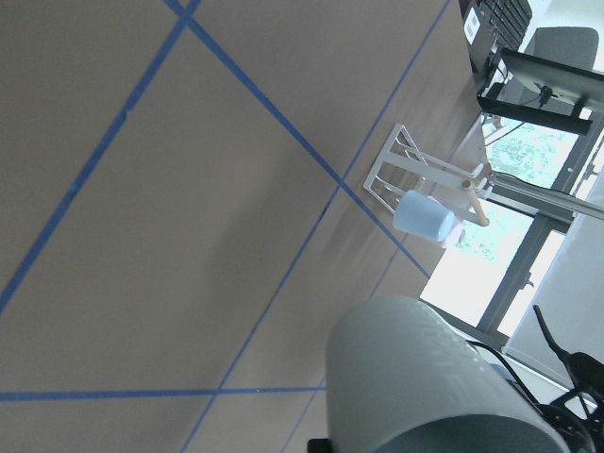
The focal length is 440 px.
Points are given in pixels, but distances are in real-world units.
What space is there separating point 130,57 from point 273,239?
0.329m

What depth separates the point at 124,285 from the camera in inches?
18.29

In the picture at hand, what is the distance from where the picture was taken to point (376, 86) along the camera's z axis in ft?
2.191

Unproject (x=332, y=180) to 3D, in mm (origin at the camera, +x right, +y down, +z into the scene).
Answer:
(47, -75, 684)

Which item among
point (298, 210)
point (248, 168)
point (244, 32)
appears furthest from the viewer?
point (298, 210)

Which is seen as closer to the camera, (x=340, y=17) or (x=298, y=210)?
(x=340, y=17)

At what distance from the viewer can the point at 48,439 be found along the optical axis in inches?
18.58

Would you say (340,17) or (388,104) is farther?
(388,104)

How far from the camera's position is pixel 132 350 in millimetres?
521

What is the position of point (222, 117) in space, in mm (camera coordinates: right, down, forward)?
(-84, -118, 462)

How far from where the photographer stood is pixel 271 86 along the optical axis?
50.2 centimetres

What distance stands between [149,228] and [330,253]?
375 mm

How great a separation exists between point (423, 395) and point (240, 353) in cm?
61.1

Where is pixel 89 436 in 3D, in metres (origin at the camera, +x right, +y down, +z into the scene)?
(-0.253, 0.246, 0.518)

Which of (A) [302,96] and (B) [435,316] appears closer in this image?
(B) [435,316]

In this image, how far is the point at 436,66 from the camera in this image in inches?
30.86

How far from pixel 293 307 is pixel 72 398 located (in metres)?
0.361

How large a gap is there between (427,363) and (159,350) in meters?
0.493

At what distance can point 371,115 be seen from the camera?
69.2 cm

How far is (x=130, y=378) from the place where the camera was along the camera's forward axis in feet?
1.769

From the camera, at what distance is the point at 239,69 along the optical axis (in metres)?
0.454

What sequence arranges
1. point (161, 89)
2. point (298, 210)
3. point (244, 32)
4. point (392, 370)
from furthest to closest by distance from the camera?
point (298, 210), point (244, 32), point (161, 89), point (392, 370)

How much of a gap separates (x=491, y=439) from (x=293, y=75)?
1.483 feet
